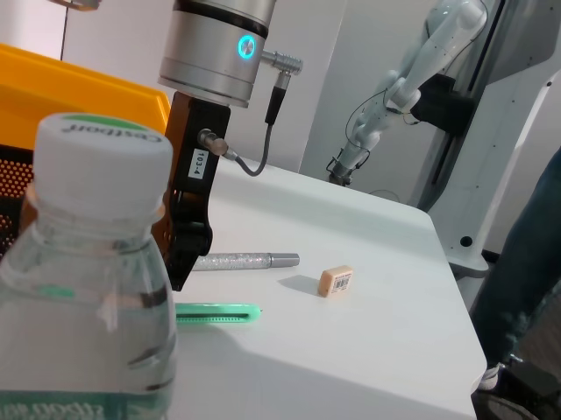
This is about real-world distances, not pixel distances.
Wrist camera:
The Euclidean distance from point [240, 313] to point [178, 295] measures 53 millimeters.
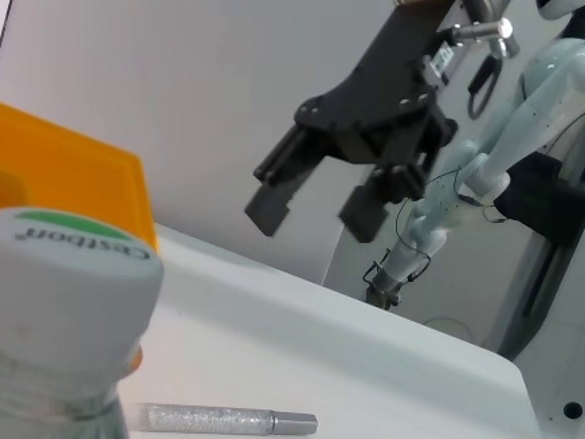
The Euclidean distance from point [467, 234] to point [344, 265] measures 347 millimeters.
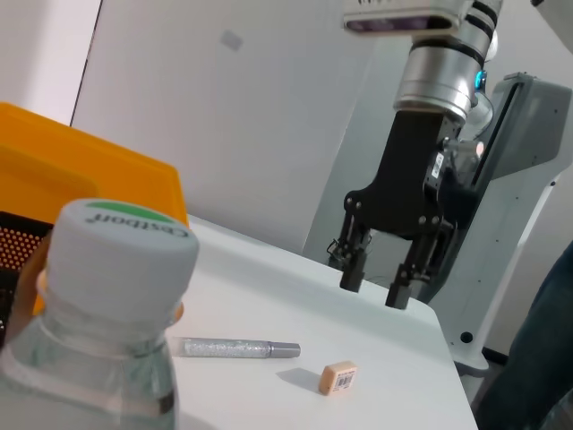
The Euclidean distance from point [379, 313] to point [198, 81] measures 429 millimeters.
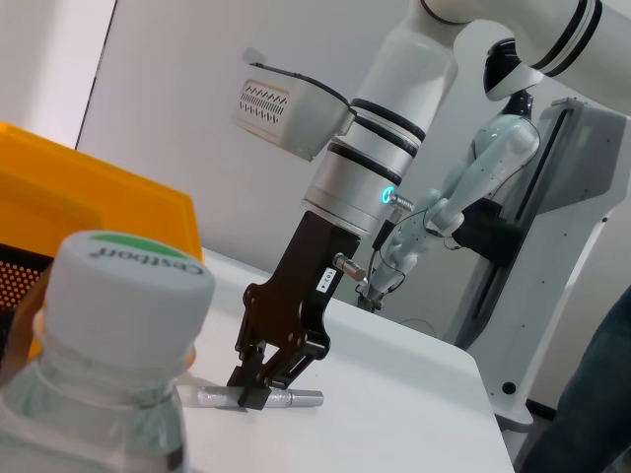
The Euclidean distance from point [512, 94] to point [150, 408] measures 2008 millimeters.
